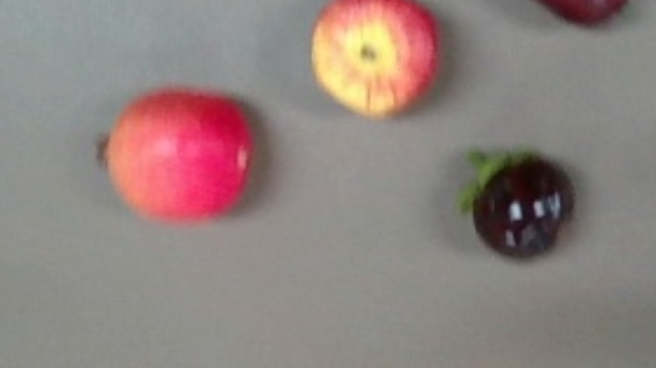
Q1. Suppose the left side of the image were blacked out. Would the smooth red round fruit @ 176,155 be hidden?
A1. yes

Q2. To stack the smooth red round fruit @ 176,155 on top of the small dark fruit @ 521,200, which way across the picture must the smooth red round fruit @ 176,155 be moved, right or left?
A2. right

